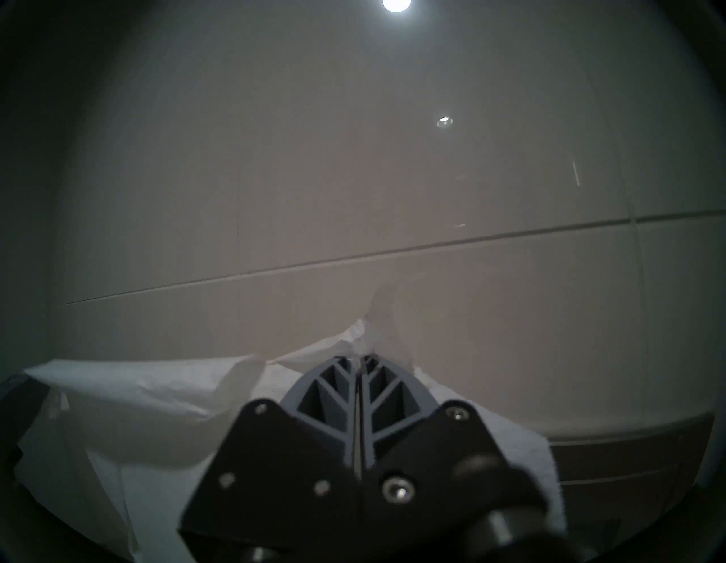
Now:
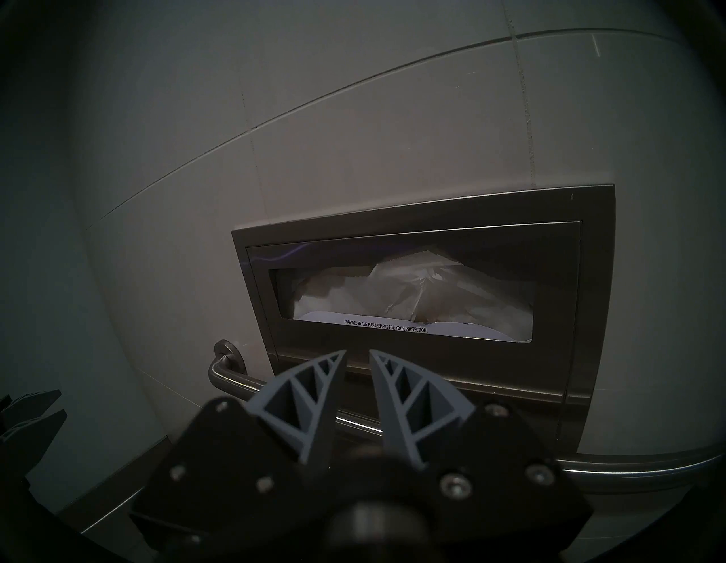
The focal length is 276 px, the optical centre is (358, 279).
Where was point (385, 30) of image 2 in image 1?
[448, 185]
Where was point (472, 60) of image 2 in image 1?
[576, 246]
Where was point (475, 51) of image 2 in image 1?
[581, 234]
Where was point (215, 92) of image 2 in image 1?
[204, 215]
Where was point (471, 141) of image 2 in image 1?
[567, 363]
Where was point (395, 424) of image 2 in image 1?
on the gripper
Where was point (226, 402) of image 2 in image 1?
on the gripper
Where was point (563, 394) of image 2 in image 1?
out of view
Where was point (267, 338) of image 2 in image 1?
hidden
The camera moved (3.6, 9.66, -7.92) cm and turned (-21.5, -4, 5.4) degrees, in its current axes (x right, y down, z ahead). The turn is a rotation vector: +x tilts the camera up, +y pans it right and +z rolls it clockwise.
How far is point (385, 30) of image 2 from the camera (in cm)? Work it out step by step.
In image 1: (448, 185)
Lens distortion: too large to triangulate
Depth ≈ 21.4 cm
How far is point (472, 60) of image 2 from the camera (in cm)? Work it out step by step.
In image 1: (576, 246)
Lens distortion: too large to triangulate
Depth ≈ 19.3 cm
